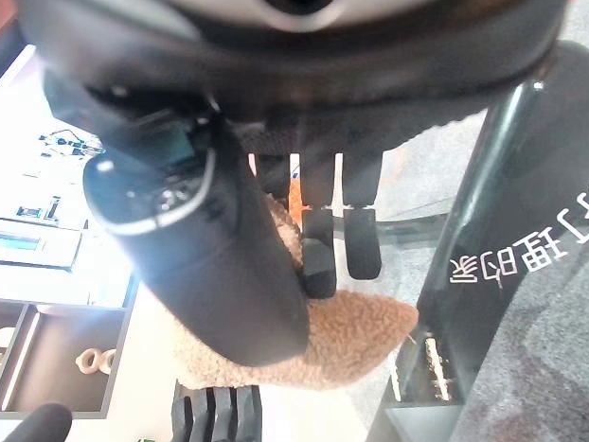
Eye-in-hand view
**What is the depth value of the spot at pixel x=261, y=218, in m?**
0.064

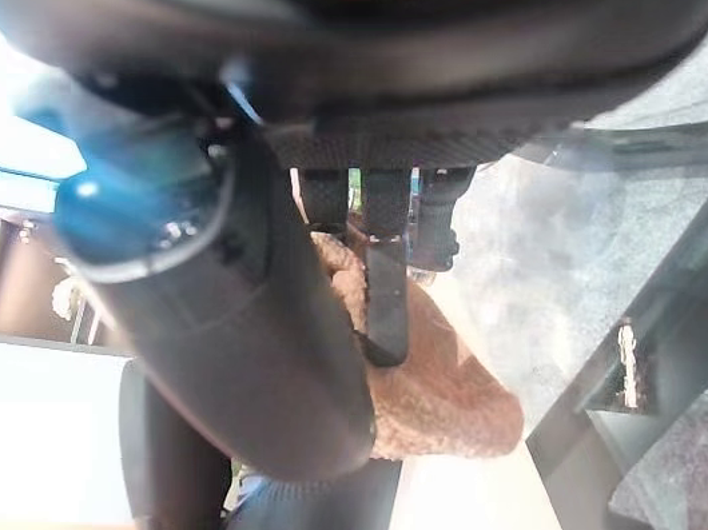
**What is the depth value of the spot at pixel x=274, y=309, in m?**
0.058

